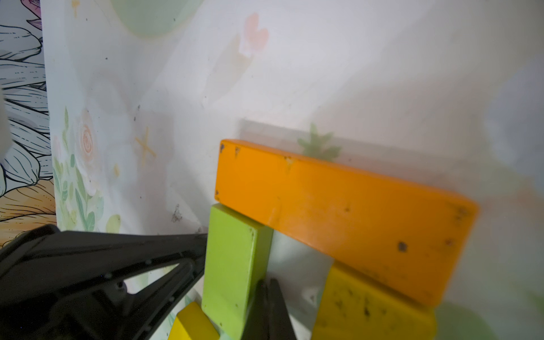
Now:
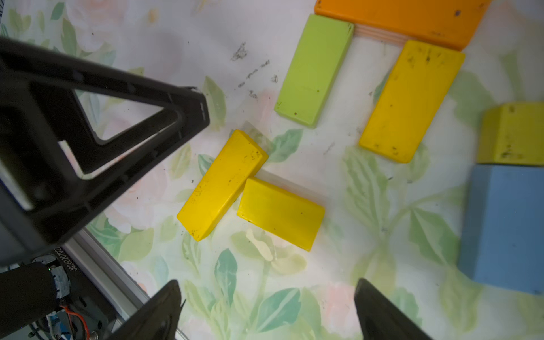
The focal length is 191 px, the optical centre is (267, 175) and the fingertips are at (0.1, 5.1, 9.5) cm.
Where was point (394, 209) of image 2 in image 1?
out of view
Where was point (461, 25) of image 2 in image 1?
[413, 271]
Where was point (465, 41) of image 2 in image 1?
[429, 298]
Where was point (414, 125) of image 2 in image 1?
out of view
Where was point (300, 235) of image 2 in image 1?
out of view
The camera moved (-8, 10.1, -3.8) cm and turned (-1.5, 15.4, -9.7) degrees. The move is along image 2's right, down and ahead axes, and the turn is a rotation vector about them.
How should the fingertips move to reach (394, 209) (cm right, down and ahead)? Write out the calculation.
Same point in image 1: out of view, so can't triangulate
Estimated depth ≈ 12.6 cm
Right of the camera = (x - centre x) * depth / focal length = (394 - 267) * 12.6 / 191 = 8.4 cm
Down from the camera = (y - centre y) * depth / focal length = (209 - 175) * 12.6 / 191 = 2.2 cm
From the fingertips = (right, down, depth) - fingertips = (8.4, 2.2, 12.6) - (0.1, 5.1, 9.5) = (8.3, -2.9, 3.1) cm
If I closed now, would that point be between the fingertips? no
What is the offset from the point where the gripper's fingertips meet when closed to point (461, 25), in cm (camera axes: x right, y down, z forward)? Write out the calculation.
Same point in image 1: (413, 271)
Lens distortion: small
With the camera's turn undone = (413, 271) rotated by (1.5, -15.4, 9.7) degrees = (329, 268)
Shift in y = 268 - 25 = 243 px
Pixels from centre = 268 - 175 = 93 px
Depth = (focal length * move down - pixels from centre * move ahead) / shift = (191 * 10.1 - 93 * (-3.8)) / 243 = (1929.1 - (-353.4)) / 243 = 2282.5 / 243 = 9.4 cm
Right of the camera ≈ 9.5 cm
Down from the camera ≈ -6.9 cm
From the fingertips = (right, down, depth) - fingertips = (9.5, -6.9, 9.4) - (0.1, 5.1, 9.5) = (9.4, -12.0, -0.1) cm
If I closed now, would that point be between the fingertips? no
